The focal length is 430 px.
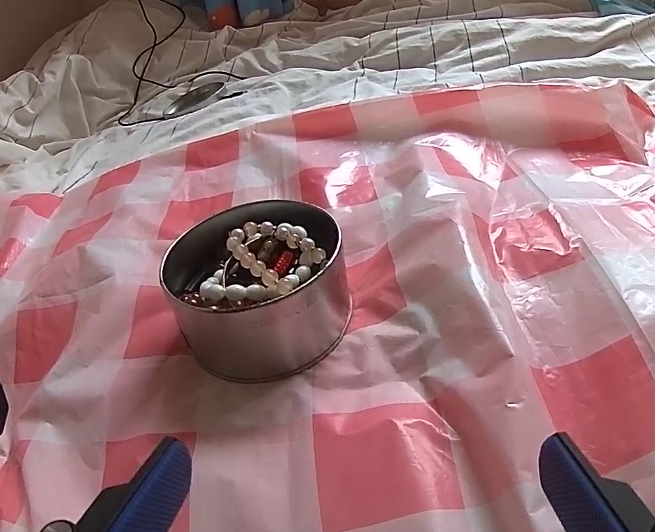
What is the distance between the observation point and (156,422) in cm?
19.5

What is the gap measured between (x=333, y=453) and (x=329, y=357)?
0.054 metres

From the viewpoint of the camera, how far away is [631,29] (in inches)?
19.72

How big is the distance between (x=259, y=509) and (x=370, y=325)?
0.105 metres

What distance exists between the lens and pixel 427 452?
15.6 cm

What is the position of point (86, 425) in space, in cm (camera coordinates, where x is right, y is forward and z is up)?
(-13.5, 19.8, -8.2)

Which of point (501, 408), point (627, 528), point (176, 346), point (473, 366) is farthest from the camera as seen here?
point (176, 346)

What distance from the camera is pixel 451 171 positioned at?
30.1 centimetres

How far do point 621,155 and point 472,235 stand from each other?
198 millimetres

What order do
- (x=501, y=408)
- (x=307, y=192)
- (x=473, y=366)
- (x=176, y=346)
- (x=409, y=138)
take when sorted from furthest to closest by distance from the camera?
(x=409, y=138) → (x=307, y=192) → (x=176, y=346) → (x=473, y=366) → (x=501, y=408)

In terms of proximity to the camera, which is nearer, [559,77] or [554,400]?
[554,400]

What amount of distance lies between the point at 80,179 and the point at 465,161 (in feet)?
1.503

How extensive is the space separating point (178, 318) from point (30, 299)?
6.60 inches

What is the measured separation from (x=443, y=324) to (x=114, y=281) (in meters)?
0.215

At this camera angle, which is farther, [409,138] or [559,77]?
[559,77]

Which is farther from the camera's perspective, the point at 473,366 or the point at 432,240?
the point at 432,240

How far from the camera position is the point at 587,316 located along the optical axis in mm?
178

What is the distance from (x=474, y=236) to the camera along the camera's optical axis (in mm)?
232

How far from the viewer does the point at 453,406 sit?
6.42 inches

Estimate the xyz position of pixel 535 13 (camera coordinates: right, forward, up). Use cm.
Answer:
(38.5, 66.8, 51.1)

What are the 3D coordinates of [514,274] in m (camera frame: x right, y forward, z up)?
(0.099, 0.215, -0.003)

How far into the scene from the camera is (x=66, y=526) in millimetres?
63

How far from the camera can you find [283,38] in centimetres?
75.4
